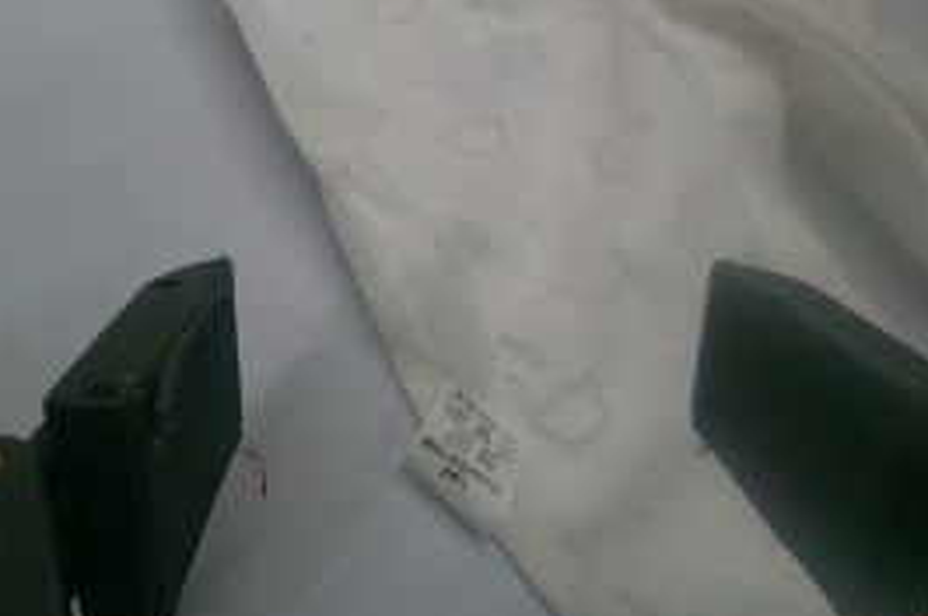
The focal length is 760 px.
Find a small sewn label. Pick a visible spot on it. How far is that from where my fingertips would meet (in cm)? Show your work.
Where the fingertips would meet: pixel (460, 318), depth ~ 11.2 cm
Small sewn label: pixel (460, 460), depth ~ 13.4 cm
Forward = object depth - fingertip depth = 13.4 - 11.2 = 2.2 cm
Right of the fingertips ~ 0.2 cm
Down from the fingertips ~ 2.5 cm
Straight-line distance = sqrt(forward**2 + right**2 + down**2) = sqrt(2.2**2 + 0.2**2 + 2.5**2) = 3.3 cm
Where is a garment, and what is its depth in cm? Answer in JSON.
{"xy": [548, 54], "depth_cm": 19.9}
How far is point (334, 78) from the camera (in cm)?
17.3
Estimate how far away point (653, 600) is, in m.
0.134
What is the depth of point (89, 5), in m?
0.165
